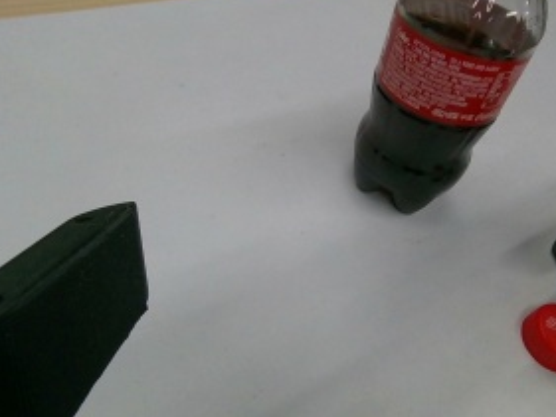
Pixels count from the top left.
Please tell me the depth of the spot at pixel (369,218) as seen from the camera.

Approx. 22.7 cm.

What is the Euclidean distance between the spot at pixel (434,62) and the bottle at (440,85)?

Approx. 1.0 cm.

